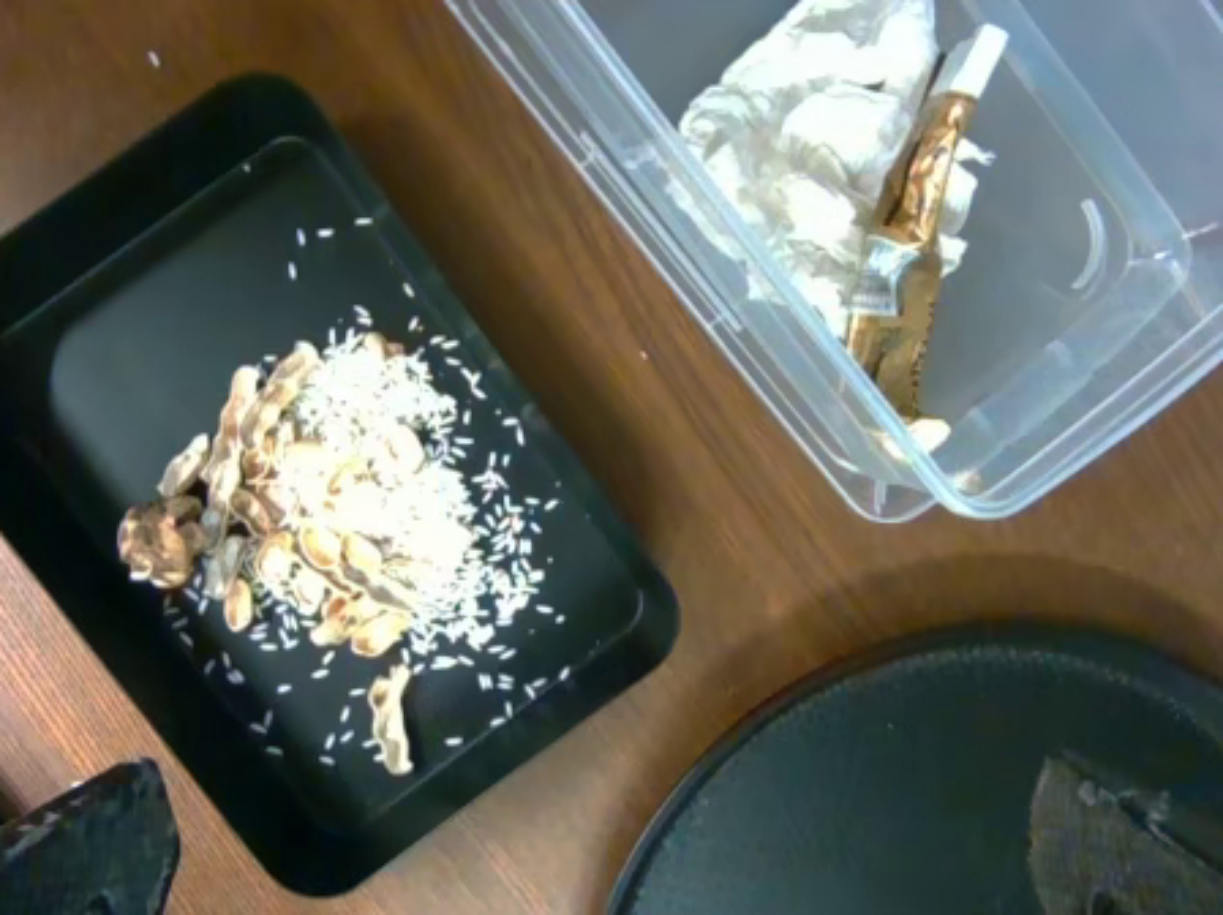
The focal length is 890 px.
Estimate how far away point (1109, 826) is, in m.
0.081
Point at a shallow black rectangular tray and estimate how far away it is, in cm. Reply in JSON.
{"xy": [66, 352], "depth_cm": 35.8}
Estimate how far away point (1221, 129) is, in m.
0.324
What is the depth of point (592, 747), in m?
0.380
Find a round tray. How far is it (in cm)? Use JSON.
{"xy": [829, 859], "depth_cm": 38.6}
